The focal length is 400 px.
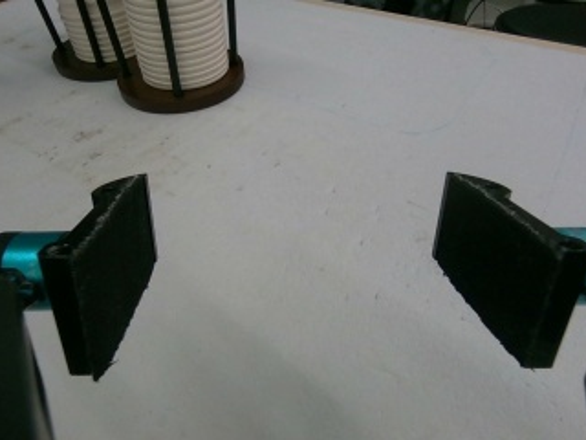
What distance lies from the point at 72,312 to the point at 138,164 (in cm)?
20.4

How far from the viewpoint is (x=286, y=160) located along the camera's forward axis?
257mm

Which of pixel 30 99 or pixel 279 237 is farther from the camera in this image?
pixel 30 99

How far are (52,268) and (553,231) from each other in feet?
0.32

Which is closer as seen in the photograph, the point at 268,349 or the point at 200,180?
the point at 268,349

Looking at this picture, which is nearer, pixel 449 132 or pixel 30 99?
pixel 449 132

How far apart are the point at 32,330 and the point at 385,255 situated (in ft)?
0.56

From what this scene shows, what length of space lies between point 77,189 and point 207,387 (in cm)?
15.6

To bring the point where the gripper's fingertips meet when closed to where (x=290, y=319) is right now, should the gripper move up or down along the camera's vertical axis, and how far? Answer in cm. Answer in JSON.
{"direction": "down", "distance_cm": 3.6}

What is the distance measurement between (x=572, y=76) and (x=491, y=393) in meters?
0.29

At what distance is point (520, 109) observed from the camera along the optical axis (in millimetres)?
298

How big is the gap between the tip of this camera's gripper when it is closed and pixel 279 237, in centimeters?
9.8

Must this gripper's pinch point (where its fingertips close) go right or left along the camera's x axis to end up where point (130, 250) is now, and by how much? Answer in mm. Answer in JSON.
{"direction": "left", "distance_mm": 40}

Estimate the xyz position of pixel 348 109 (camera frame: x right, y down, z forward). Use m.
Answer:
(0.041, -0.083, 0.300)

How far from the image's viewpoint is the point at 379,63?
355 mm

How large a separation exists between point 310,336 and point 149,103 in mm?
220

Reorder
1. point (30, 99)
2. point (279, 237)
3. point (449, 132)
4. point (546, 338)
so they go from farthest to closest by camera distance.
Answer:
1. point (30, 99)
2. point (449, 132)
3. point (279, 237)
4. point (546, 338)

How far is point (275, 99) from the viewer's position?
12.28 inches

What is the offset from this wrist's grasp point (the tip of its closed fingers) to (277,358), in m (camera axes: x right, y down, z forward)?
(-0.007, 0.048, 0.051)

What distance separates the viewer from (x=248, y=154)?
10.32 inches

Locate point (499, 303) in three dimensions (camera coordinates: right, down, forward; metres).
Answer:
(0.045, 0.019, 0.092)

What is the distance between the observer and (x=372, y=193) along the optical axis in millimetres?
234

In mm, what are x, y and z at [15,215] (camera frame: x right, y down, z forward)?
(-164, -3, 222)

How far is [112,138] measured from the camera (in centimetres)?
27.8

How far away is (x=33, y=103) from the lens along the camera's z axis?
1.031ft

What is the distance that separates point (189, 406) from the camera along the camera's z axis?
0.490ft

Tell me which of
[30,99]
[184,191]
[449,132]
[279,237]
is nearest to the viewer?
[279,237]
